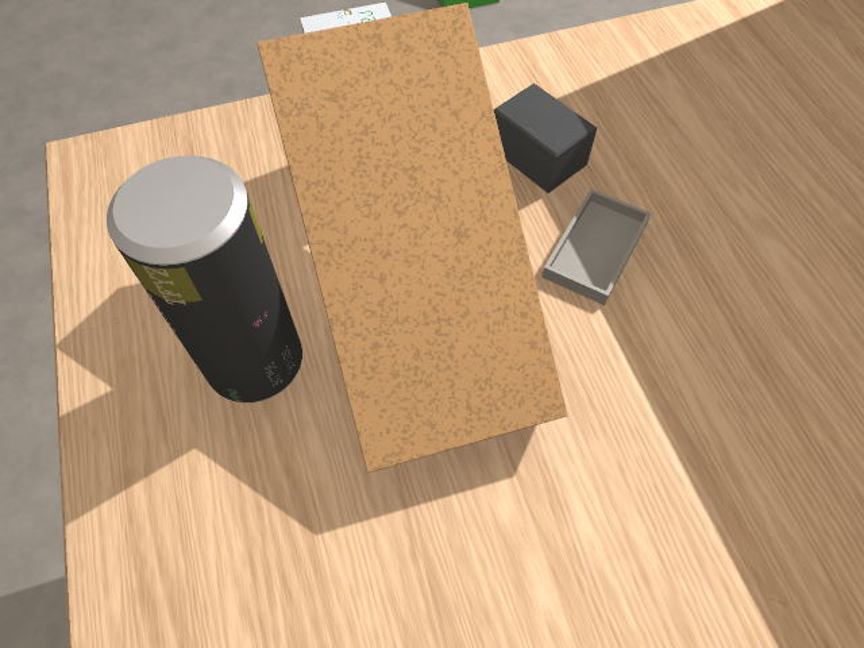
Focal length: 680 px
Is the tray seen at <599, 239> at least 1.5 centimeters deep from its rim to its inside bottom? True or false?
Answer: false
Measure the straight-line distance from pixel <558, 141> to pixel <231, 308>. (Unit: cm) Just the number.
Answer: 22.8
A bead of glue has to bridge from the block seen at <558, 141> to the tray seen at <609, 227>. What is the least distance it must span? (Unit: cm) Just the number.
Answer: 1.9
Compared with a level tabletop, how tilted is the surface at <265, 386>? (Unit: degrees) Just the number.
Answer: 90
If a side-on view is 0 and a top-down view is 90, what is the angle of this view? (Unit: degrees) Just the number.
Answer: 60
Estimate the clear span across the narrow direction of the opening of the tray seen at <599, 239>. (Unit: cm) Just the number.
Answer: 3.5
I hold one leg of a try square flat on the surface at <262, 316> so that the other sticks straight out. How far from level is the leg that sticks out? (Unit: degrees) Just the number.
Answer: 0
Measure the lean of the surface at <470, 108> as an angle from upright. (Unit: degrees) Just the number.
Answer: 58
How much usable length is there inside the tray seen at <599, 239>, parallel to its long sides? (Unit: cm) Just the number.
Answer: 6.4
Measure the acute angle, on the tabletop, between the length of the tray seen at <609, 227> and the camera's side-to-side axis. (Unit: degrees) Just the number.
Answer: 60
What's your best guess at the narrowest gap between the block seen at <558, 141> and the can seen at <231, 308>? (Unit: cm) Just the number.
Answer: 18.0
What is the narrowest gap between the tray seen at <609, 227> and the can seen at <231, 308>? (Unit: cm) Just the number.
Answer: 14.4
